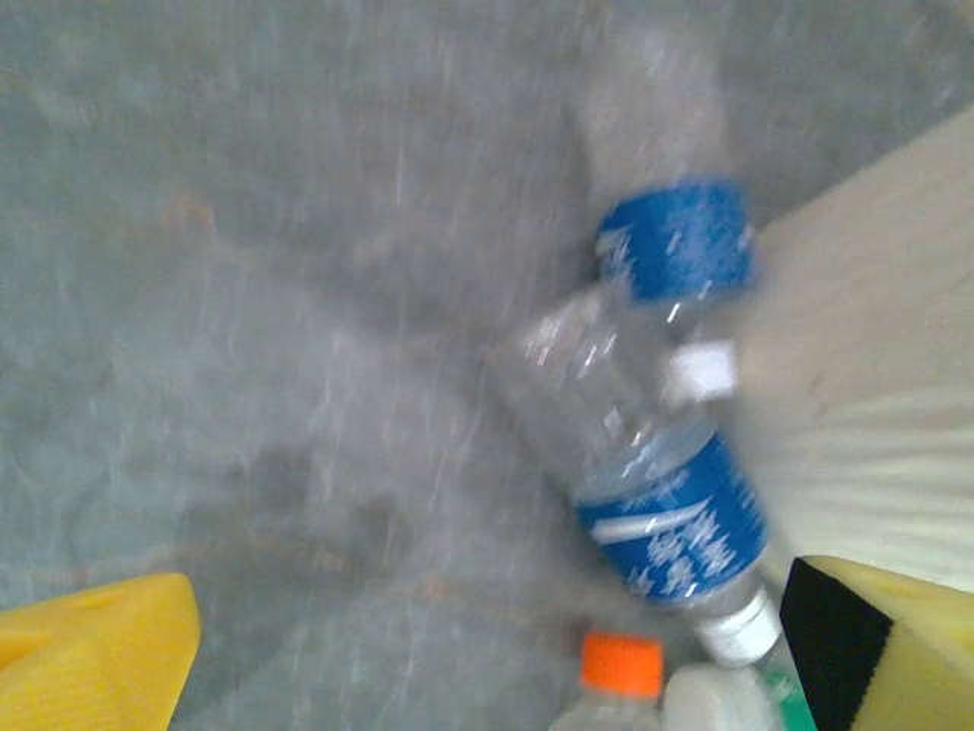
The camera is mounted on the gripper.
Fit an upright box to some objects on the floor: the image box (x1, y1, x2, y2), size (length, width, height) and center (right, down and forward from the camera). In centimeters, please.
- clear plastic water bottle: [577, 20, 755, 391]; [21.5, 7.7, 6.3]; [7.7, -10.1, 27.8] cm

